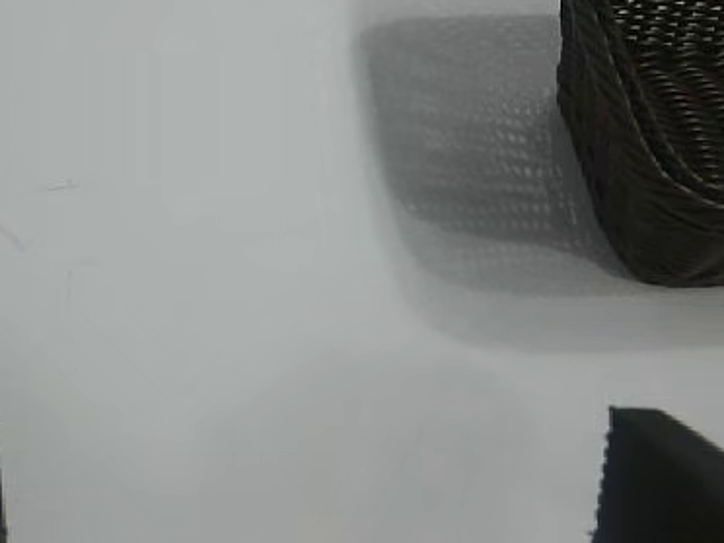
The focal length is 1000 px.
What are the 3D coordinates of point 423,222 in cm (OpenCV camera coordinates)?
(2.7, -2.2, 45.3)

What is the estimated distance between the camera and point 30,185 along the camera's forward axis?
0.442 m

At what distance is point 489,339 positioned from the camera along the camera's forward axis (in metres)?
0.418

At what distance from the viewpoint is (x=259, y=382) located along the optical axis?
0.394 meters

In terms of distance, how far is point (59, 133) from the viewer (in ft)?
1.517

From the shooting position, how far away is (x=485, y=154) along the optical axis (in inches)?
19.01

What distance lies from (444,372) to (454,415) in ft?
0.063

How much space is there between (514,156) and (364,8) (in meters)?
0.125

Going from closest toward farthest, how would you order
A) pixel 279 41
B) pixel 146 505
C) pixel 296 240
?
pixel 146 505 → pixel 296 240 → pixel 279 41

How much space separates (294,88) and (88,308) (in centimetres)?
16.0

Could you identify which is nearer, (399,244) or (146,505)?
(146,505)

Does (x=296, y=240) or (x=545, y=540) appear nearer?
(x=545, y=540)

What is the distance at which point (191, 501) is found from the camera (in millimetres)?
362

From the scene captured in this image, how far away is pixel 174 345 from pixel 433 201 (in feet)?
0.453

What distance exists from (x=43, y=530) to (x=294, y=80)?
0.252 m

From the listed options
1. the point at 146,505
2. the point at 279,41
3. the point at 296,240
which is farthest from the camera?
the point at 279,41

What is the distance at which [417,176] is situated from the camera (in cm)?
46.9

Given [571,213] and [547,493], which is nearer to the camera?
[547,493]

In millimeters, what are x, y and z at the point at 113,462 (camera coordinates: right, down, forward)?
(-91, 70, 368)

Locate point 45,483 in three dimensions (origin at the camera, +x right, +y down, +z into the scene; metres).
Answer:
(-0.114, 0.076, 0.360)

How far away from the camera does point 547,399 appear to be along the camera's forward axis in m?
0.403

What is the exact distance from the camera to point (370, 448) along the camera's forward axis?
382 mm

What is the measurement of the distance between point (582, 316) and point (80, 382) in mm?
207
